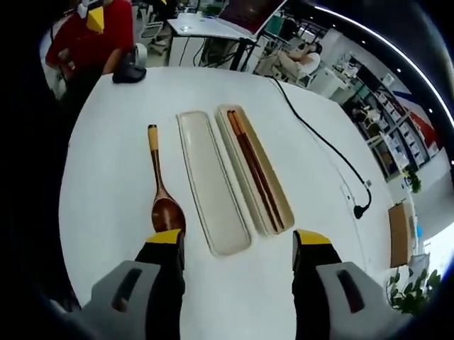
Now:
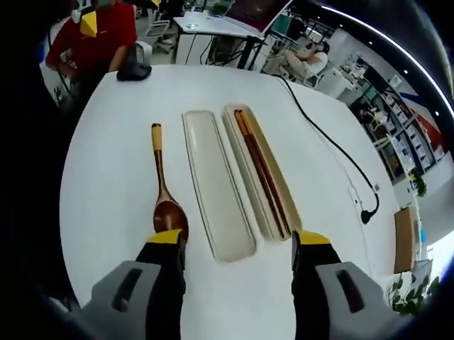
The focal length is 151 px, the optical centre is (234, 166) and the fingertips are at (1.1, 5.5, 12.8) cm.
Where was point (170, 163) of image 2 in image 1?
[166, 162]
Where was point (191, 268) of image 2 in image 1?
[189, 263]
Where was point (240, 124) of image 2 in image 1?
[233, 124]
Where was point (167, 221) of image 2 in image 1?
[165, 217]
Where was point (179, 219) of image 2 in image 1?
[176, 215]
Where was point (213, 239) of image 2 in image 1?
[209, 234]
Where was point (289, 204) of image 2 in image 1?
[282, 201]
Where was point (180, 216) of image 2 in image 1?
[177, 212]
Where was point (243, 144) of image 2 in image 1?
[236, 143]
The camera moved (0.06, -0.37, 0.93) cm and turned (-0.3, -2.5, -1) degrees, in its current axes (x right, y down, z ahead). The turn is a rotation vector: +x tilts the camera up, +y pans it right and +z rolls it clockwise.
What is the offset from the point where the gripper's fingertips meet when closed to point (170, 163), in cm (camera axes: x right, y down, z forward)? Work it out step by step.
Match in image 1: (166, 162)
Lens distortion: small
Corrected for the turn = (166, 162) rotated by (0.3, 2.5, 1) degrees = (174, 160)
Disparity in x = 174 - 170 = 4 px, too small to triangulate
Depth ≈ 19.3 cm
Right of the camera ≈ -8.8 cm
Down from the camera ≈ -0.4 cm
Offset = (right, down, depth) - fingertips = (-8.8, -0.4, 19.3) - (1.1, 5.5, 12.8) = (-9.9, -5.9, 6.5) cm
Between the fingers? no
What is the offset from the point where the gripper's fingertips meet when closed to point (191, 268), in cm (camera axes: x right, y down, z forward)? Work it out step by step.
Match in image 1: (189, 263)
Lens distortion: too large to triangulate
Depth ≈ 13.7 cm
Right of the camera ≈ -4.9 cm
Down from the camera ≈ 11.7 cm
Offset = (right, down, depth) - fingertips = (-4.9, 11.7, 13.7) - (1.1, 5.5, 12.8) = (-6.0, 6.2, 0.9) cm
Between the fingers? no
